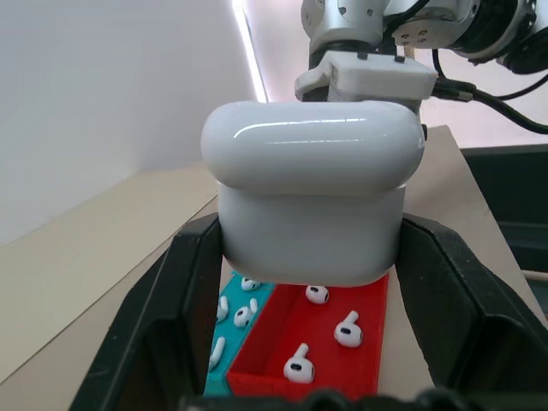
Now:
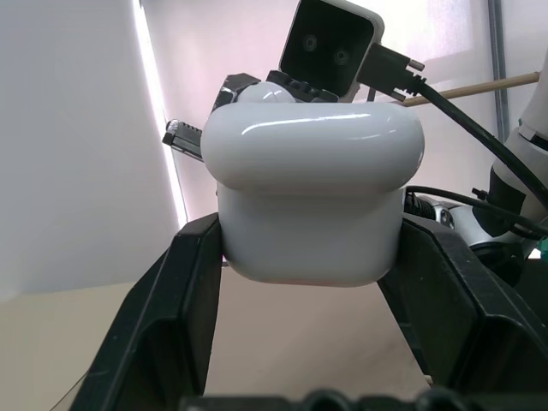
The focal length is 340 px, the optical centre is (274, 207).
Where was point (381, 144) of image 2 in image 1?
moved
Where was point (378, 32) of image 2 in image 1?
out of view
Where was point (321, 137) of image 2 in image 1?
moved
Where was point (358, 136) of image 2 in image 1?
moved
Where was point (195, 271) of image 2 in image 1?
on the gripper
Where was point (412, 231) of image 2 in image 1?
on the gripper
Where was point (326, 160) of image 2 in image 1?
moved
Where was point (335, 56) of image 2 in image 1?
out of view
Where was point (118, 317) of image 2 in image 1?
on the gripper
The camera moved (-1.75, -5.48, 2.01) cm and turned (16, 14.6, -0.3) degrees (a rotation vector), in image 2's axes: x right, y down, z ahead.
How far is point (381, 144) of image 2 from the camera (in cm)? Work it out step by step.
Same point in image 1: it moved, so can't triangulate
Depth ≈ 7.0 cm
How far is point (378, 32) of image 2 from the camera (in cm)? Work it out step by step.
Same point in image 1: out of view, so can't triangulate
Depth ≈ 16.6 cm
